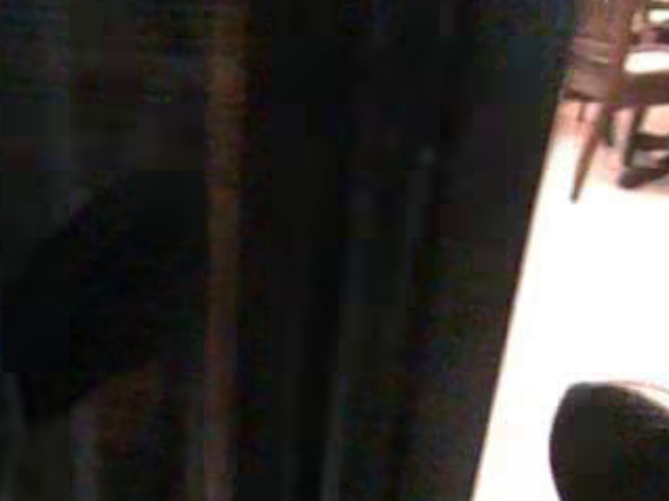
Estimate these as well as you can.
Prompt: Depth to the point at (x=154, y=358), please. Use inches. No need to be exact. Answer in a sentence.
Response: The range from the camera to the point at (x=154, y=358) is 4 inches.

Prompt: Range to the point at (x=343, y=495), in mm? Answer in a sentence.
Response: The distance between the lens and the point at (x=343, y=495) is 123 millimeters.

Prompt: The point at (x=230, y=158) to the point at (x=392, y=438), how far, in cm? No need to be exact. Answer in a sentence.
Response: Measured in 3D, the distance from the point at (x=230, y=158) to the point at (x=392, y=438) is 5 centimeters.

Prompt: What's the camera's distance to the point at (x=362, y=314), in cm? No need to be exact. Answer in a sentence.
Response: The z-distance from the camera to the point at (x=362, y=314) is 11 centimeters.

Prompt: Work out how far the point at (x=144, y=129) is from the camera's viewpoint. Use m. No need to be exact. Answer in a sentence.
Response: The depth of the point at (x=144, y=129) is 0.09 meters.

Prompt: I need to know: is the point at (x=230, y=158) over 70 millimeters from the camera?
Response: Yep

